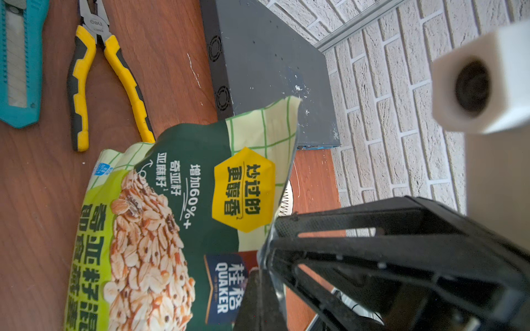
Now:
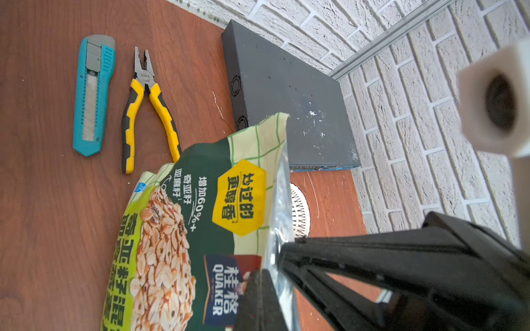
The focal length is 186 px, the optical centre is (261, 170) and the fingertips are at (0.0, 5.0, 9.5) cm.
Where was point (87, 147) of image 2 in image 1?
[17, 116]
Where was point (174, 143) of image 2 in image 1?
[140, 114]
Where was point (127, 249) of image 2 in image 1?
[95, 248]
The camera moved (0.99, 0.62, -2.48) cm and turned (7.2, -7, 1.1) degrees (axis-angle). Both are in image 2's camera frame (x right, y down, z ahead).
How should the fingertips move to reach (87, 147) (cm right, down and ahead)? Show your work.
Same point in image 1: (17, 116)
Lens distortion: small
Without the rotation = (17, 116) rotated by (-7.2, 7, -1.1) degrees = (74, 150)
Parallax in x = 74 - 87 = -13 px
Pixels from centre = 74 - 261 = -187 px
Depth = (focal length * move right - pixels from centre * move ahead) / parallax = (186 * 0.99 - (-187) * (-2.48)) / (-13) = (184.14 - 463.76) / (-13) = -279.62 / (-13) = 21.5 cm
Right of the camera ≈ -20.2 cm
Down from the camera ≈ -2.5 cm
Offset = (right, down, depth) - fingertips = (-20.2, -2.5, 21.5) - (0.0, 5.0, 9.5) = (-20.2, -7.5, 12.0) cm
Is that point where the fingertips would close? no
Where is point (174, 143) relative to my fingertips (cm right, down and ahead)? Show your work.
Same point in image 1: (140, 114)
Lens distortion: small
Without the rotation = (140, 114) rotated by (-7.2, 7, -1.1) degrees = (172, 143)
Parallax in x = 172 - 174 = -2 px, too small to triangulate
Depth ≈ 27.5 cm
Right of the camera ≈ -12.9 cm
Down from the camera ≈ -3.8 cm
Offset = (right, down, depth) - fingertips = (-12.9, -3.8, 27.5) - (0.0, 5.0, 9.5) = (-12.9, -8.8, 18.0) cm
Is that point where the fingertips would close? no
